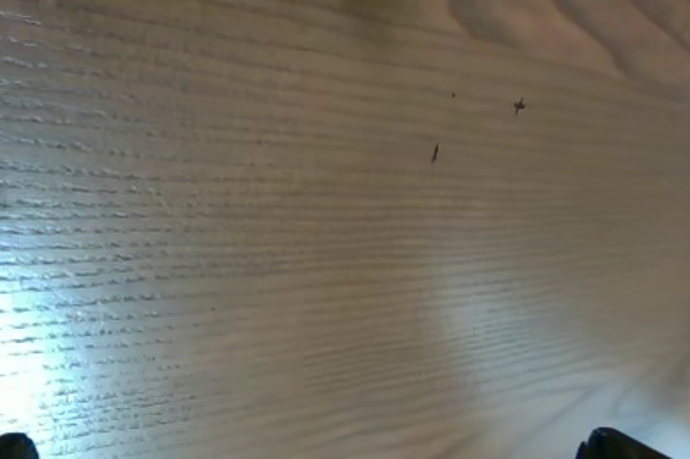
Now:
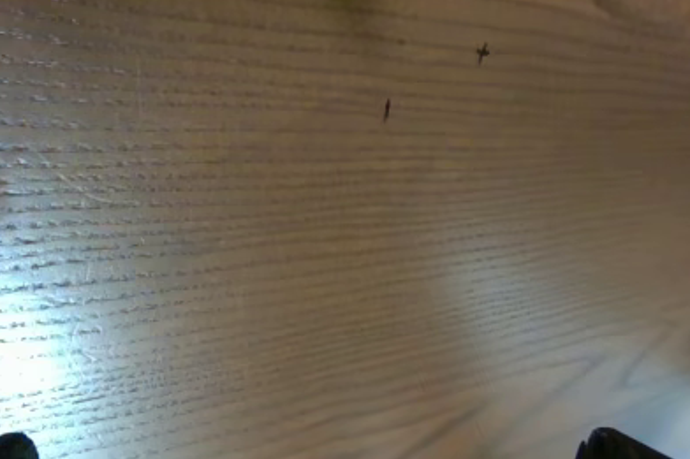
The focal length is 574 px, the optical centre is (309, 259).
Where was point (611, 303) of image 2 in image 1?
[608, 336]
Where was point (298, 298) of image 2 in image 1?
[341, 319]
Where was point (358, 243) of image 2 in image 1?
[397, 271]
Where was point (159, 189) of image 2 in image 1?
[238, 216]
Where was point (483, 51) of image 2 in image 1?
[519, 105]
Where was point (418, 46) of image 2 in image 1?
[465, 99]
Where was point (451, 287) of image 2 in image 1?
[471, 315]
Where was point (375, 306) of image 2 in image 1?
[405, 330]
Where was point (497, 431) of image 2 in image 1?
[498, 453]
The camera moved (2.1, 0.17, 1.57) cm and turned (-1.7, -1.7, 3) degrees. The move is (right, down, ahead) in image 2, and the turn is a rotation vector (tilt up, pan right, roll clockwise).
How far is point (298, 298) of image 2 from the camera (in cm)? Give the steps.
Same point in image 1: (341, 319)
Lens distortion: small
With the camera's turn undone = (341, 319) rotated by (1.7, 1.7, -3) degrees = (361, 300)
Parallax in x = 361 - 298 = 63 px
Pixels from centre = 361 - 309 = 52 px
Depth = (focal length * move right - pixels from centre * move ahead) / parallax = (574 * 2.1 - 52 * 1.57) / 63 = (1205.4 - 81.64) / 63 = 1123.76 / 63 = 17.8 cm
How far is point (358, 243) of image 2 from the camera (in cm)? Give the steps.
Same point in image 1: (397, 271)
Lens distortion: small
With the camera's turn undone = (397, 271) rotated by (1.7, 1.7, -3) degrees = (415, 249)
Parallax in x = 415 - 358 = 57 px
Pixels from centre = 415 - 309 = 106 px
Depth = (focal length * move right - pixels from centre * move ahead) / parallax = (574 * 2.1 - 106 * 1.57) / 57 = (1205.4 - 166.42) / 57 = 1038.98 / 57 = 18.2 cm
